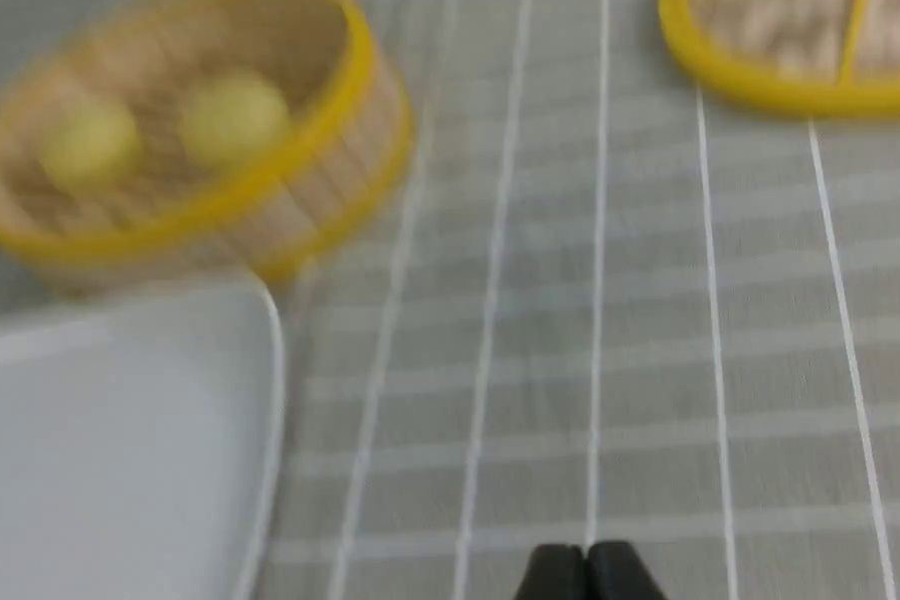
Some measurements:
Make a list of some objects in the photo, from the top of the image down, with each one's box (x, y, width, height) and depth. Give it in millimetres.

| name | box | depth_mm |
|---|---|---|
| pale yellow fruit | [180, 69, 110, 99] | 464 |
| pale yellow fruit | [37, 97, 105, 96] | 475 |

